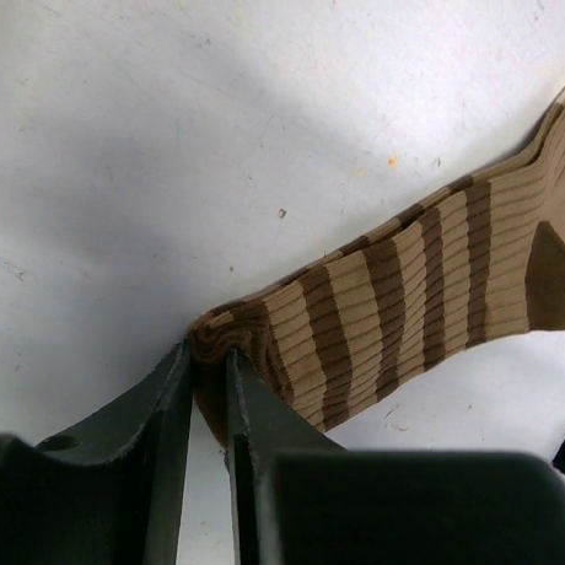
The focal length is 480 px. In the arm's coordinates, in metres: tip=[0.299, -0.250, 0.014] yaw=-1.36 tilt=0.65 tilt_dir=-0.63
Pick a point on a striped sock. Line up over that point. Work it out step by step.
Striped sock: at (389, 295)
Where the gripper would land: (206, 352)
Error right in the picture ≈ 0.071 m
Error up in the picture ≈ 0.006 m
Picture right, in the arm's axes = (cos(yaw), sin(yaw)) = (cos(-1.36), sin(-1.36)) = (0.209, -0.978)
Picture up, in the arm's axes = (-sin(yaw), cos(yaw)) = (0.978, 0.209)
Move = error right × picture right + error up × picture up = 0.071 × (0.209, -0.978) + 0.006 × (0.978, 0.209) = (0.021, -0.068) m
Target = tip + move = (0.299, -0.250) + (0.021, -0.068) = (0.320, -0.318) m
Length of the move = √(0.021² + (-0.068)²) = 0.071 m
Lined up already (within 0.02 m)? 0.071 ≥ 0.02, so no
